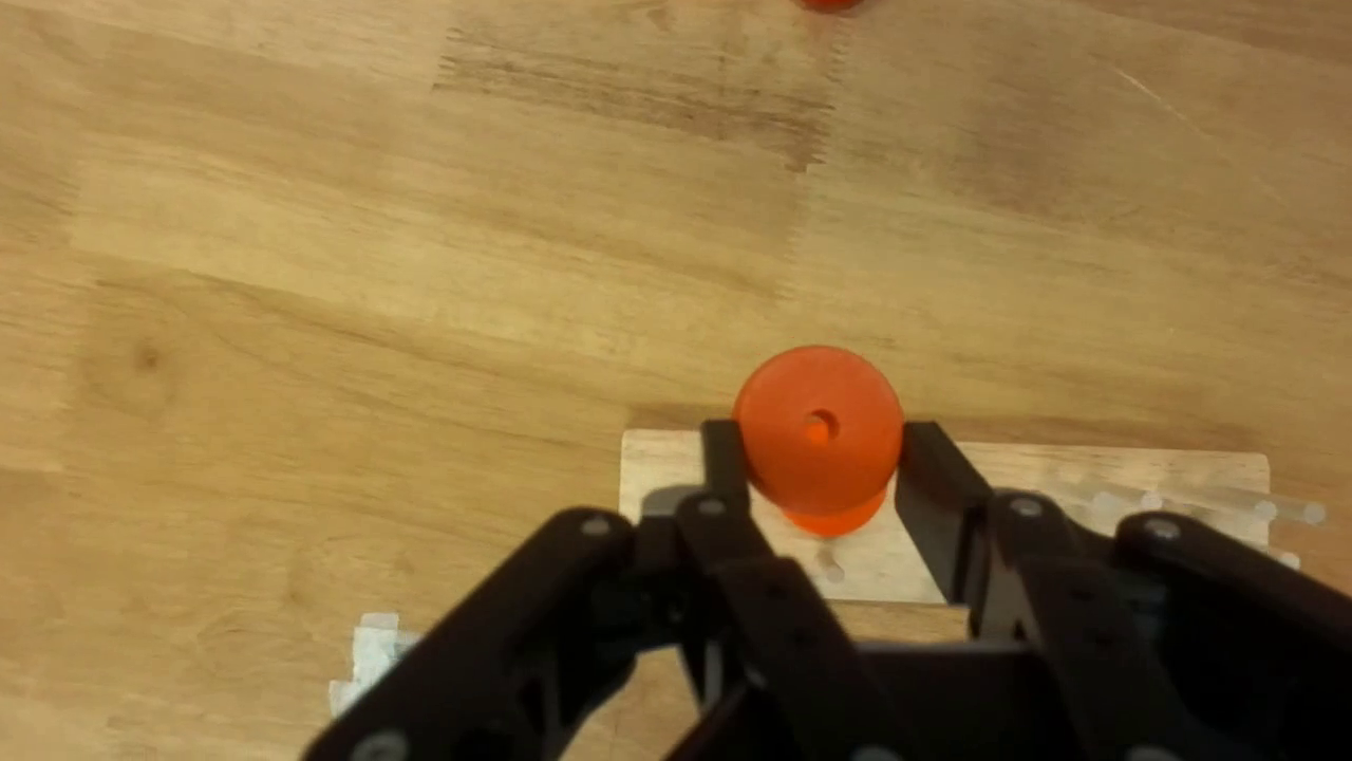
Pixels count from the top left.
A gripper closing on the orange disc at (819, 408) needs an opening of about 3.8 cm.
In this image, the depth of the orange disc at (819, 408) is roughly 17.0 cm.
